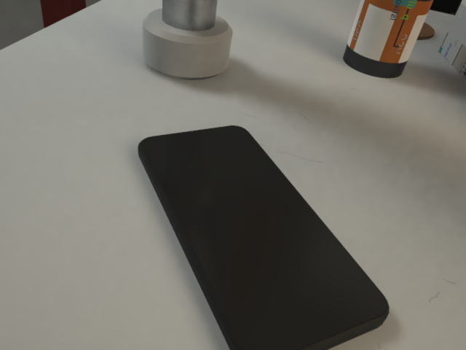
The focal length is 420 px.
Tell me the distance between the camera and the surface at (230, 41). [cm] Just the number.
Answer:
33.2
Tell me the distance between the camera and the surface at (244, 327). [cm] Just the number.
Answer:
15.9
Tell me the distance between the camera and the surface at (218, 330). [cm] Just the number.
Answer:
16.5
Tell me the distance between the camera and the surface at (226, 66). [cm] Just the number.
Answer:
34.4
